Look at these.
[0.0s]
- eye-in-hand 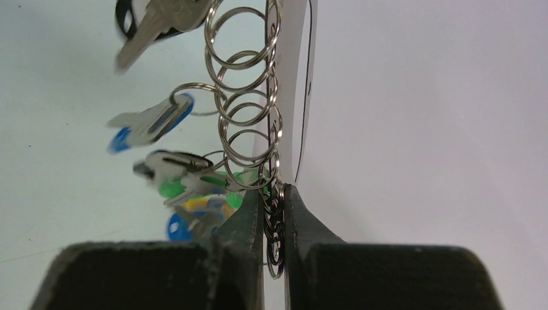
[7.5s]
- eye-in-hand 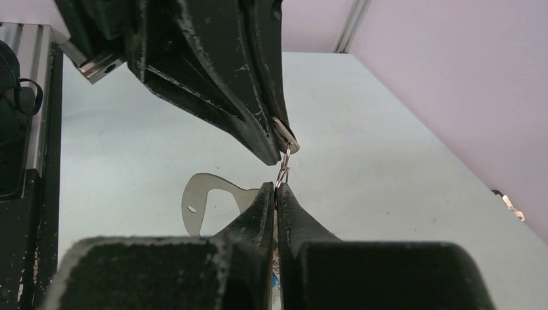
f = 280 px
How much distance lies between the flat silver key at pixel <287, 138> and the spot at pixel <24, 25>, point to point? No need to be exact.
26 in.
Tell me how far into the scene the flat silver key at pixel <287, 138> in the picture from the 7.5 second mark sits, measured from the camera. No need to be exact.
5 in.
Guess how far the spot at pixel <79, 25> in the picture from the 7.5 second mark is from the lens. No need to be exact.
4 in.
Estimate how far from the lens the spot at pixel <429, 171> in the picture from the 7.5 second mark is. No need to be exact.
21 in.
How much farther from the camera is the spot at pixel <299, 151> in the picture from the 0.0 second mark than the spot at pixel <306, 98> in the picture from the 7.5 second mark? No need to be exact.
5 in.
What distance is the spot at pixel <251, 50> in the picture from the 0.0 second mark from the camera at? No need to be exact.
28 in.
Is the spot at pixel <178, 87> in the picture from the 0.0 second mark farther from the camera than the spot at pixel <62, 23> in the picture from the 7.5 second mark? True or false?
False.
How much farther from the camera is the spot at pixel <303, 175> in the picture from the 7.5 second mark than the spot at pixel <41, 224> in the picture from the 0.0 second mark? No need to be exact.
5 in.
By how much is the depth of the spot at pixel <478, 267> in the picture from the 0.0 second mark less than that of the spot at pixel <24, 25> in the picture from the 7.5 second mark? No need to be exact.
20 in.
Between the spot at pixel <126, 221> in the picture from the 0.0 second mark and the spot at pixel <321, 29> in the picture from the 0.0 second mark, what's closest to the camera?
The spot at pixel <126, 221> in the picture from the 0.0 second mark.
